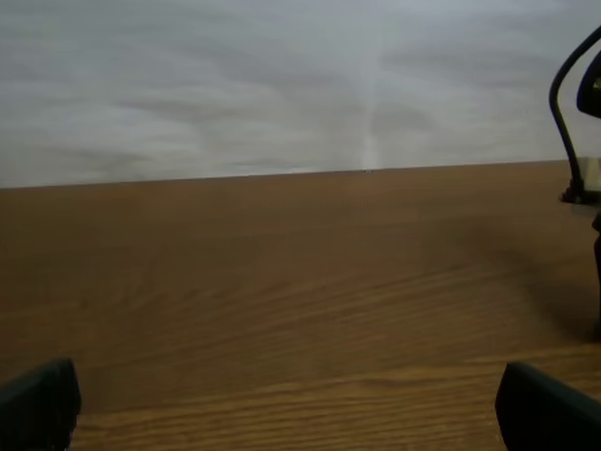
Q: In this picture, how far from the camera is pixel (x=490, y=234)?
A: ~0.523 m
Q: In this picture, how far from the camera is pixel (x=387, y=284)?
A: ~0.427 m
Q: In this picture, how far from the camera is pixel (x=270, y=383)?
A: ~0.317 m
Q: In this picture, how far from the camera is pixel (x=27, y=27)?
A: ~0.490 m
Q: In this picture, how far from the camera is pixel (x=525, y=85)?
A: ~0.667 m
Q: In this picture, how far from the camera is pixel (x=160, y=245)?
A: ~0.469 m
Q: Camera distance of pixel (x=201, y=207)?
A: ~0.549 m
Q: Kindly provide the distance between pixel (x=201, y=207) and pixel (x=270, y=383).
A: ~0.290 m
